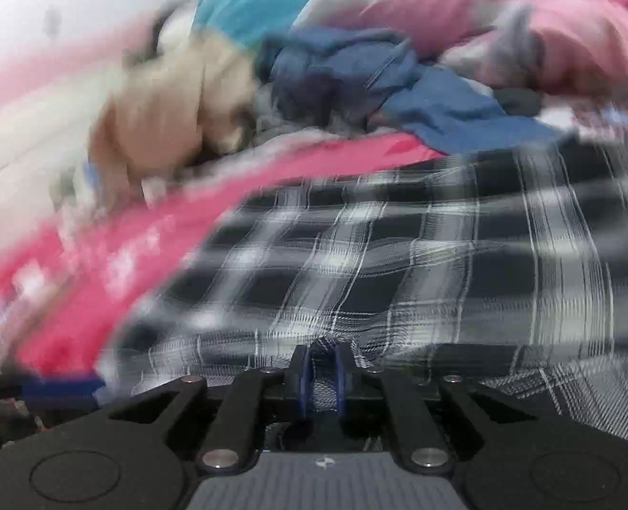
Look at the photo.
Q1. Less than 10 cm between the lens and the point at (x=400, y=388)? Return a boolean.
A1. True

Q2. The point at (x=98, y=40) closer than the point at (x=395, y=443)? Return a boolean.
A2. False

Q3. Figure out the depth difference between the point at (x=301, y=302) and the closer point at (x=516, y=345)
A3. 7.7 cm

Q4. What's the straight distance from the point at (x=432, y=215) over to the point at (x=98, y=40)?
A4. 133.9 cm

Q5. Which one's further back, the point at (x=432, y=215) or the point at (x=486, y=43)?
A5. The point at (x=486, y=43)

